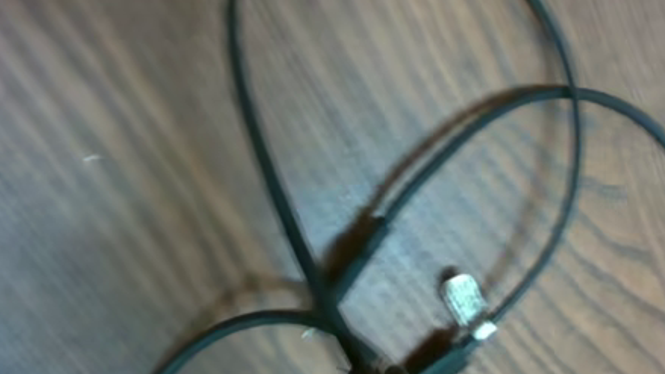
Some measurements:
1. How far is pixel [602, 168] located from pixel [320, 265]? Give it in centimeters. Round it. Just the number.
11
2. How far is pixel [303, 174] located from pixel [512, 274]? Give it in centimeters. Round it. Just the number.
8
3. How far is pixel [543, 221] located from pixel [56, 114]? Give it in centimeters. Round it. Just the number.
15
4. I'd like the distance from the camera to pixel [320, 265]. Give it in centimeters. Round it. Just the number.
15
